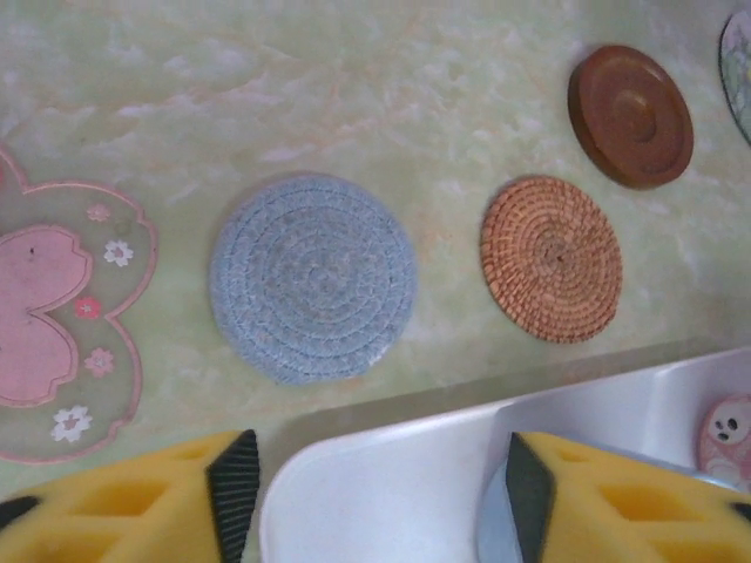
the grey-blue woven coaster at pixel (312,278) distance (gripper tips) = 6 inches
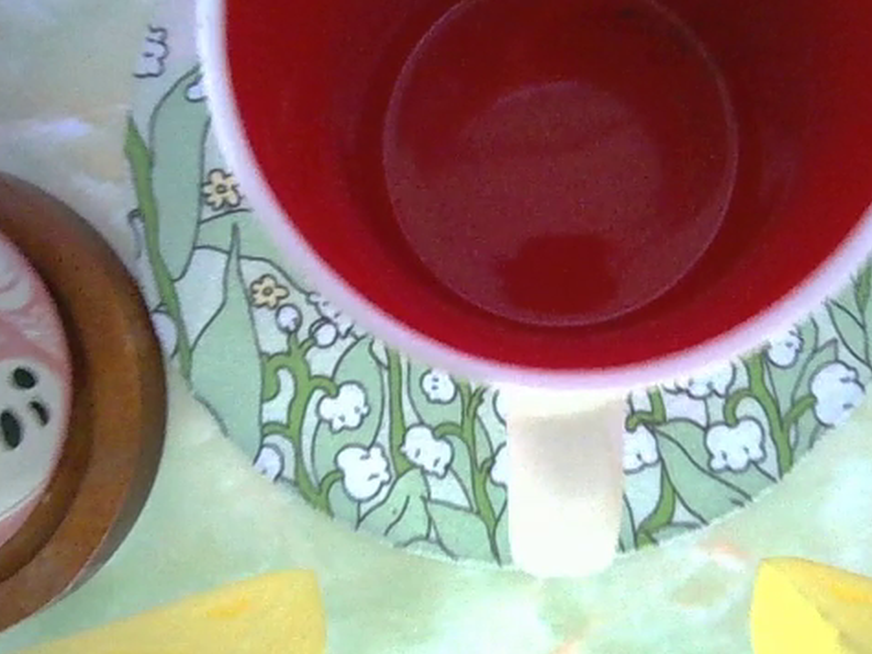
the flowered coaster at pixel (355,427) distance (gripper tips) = 3 inches
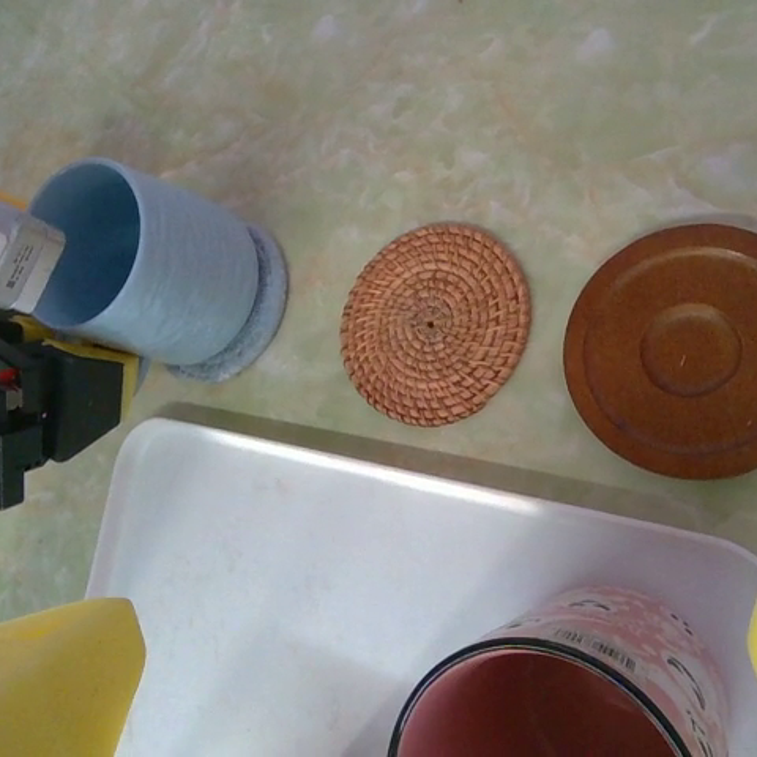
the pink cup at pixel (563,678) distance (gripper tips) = 8 inches
